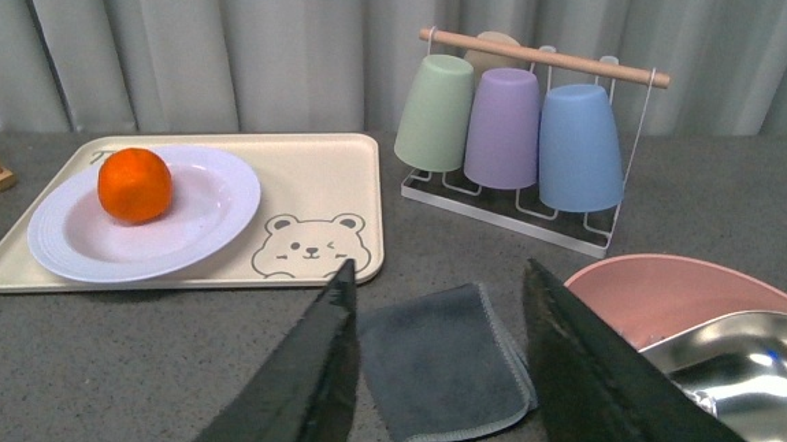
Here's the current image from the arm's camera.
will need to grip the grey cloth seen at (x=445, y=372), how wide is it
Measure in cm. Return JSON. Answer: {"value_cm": 12.1}
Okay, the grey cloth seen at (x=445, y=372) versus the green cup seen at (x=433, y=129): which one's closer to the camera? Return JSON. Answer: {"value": "grey cloth"}
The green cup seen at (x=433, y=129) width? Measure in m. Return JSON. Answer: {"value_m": 0.069}
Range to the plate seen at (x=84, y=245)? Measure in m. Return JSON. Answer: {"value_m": 0.541}
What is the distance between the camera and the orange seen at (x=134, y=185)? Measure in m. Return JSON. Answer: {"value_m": 0.546}
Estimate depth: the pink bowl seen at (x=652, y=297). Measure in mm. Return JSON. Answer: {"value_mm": 415}
